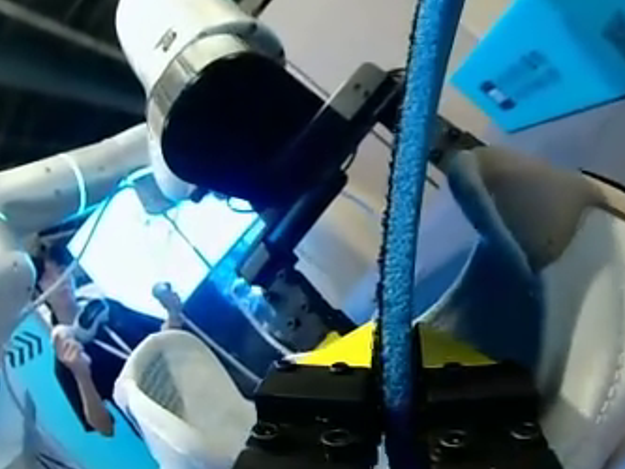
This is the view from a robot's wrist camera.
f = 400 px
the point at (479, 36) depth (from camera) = 1511 mm
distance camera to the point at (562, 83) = 338 mm
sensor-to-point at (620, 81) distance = 256 mm
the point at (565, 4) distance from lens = 246 mm
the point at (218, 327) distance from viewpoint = 1960 mm
